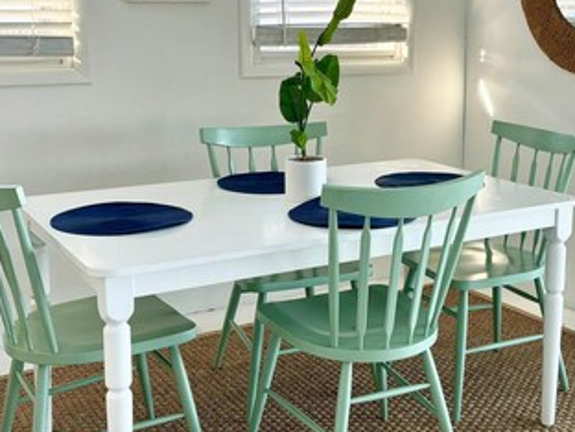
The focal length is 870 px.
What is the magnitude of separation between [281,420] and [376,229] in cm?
87

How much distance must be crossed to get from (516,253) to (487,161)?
1.30m

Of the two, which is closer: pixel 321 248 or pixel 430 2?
pixel 321 248

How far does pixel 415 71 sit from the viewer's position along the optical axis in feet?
13.3

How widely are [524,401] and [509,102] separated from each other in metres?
1.58

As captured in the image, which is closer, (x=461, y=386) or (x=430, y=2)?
(x=461, y=386)

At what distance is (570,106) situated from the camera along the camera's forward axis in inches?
143

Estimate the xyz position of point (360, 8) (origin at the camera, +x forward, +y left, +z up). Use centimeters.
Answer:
(390, -33, 94)

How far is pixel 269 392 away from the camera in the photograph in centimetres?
251

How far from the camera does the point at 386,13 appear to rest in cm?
395

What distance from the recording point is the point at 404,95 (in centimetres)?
405

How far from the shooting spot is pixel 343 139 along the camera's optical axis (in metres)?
3.94

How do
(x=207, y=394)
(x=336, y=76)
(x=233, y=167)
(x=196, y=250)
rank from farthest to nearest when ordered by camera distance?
1. (x=233, y=167)
2. (x=207, y=394)
3. (x=336, y=76)
4. (x=196, y=250)

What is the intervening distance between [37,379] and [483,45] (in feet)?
8.80

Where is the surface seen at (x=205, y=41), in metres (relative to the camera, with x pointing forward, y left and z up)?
(3.56, 0.33, 0.71)

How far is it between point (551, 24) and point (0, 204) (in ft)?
8.18

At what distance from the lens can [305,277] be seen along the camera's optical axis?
9.55 ft

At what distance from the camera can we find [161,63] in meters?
3.49

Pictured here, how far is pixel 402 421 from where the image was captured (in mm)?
2783

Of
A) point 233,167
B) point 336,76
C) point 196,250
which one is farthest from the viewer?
point 233,167

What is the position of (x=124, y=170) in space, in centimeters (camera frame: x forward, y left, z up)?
(352, 64, 18)

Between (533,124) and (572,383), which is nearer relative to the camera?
(572,383)

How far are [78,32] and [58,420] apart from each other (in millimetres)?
1404
